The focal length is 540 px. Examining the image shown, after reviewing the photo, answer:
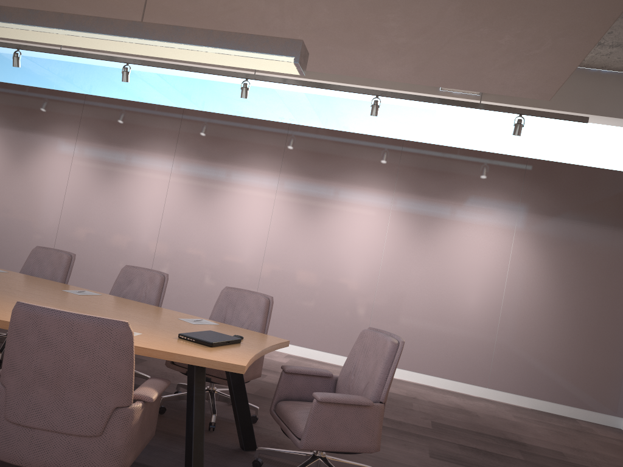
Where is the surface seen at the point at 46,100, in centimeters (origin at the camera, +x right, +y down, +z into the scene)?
(-394, -198, 802)

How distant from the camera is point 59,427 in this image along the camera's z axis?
2092 millimetres

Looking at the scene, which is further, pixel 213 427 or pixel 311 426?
pixel 213 427

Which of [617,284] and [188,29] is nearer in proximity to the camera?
[188,29]

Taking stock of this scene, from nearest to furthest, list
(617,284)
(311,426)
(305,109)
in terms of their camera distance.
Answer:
(311,426)
(617,284)
(305,109)

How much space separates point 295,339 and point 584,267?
370cm

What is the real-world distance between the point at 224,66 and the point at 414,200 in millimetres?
3257

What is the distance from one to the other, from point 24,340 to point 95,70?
7.19m

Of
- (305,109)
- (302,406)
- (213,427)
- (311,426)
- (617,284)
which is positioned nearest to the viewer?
(311,426)

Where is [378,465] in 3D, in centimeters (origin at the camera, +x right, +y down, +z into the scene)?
(46, 160, 371)

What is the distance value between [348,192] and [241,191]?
147cm

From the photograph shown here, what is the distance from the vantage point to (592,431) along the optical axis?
596 centimetres

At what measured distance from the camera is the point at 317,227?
7167mm

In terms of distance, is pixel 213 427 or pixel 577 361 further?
pixel 577 361

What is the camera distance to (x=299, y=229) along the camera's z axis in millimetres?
7205

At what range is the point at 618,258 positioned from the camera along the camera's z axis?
650cm

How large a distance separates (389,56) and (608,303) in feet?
13.8

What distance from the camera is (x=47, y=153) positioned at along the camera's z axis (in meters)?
7.96

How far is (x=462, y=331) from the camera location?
22.1 ft

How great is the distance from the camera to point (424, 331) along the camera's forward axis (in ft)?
22.4

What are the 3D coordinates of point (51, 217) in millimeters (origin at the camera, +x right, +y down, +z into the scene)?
(-3791, -226, 7865)

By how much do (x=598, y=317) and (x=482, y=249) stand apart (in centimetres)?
156

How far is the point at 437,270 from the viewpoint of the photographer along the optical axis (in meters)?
6.86
